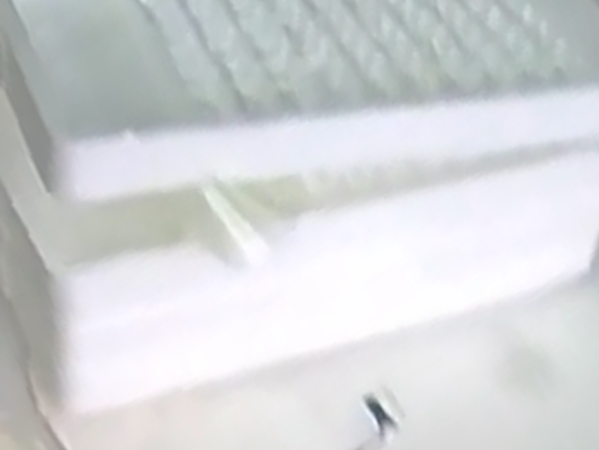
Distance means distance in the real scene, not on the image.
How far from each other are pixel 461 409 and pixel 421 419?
0.02 m

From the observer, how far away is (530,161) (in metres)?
0.50

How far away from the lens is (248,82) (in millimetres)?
469

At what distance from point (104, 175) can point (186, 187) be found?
31 mm

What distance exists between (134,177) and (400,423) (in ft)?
0.48

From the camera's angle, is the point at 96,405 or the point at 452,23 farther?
the point at 452,23

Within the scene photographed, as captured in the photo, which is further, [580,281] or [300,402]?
[580,281]

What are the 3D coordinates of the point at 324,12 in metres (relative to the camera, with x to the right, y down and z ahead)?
(0.010, -0.084, 0.514)

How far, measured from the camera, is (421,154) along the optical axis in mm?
470

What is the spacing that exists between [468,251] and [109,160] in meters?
0.16

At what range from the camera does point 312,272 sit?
48.3 centimetres

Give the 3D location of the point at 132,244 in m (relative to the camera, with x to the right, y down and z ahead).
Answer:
(-0.055, 0.007, 0.432)

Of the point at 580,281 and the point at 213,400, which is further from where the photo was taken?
the point at 580,281

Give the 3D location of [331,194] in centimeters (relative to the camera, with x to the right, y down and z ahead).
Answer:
(1.1, -1.1, 46.5)

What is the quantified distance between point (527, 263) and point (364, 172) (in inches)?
4.05

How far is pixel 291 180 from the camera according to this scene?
1.490ft

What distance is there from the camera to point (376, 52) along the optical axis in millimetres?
505

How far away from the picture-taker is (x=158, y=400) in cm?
48.1

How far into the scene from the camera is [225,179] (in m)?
0.44

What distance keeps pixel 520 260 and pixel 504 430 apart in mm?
74

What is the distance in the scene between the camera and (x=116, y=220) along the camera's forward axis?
1.391 feet
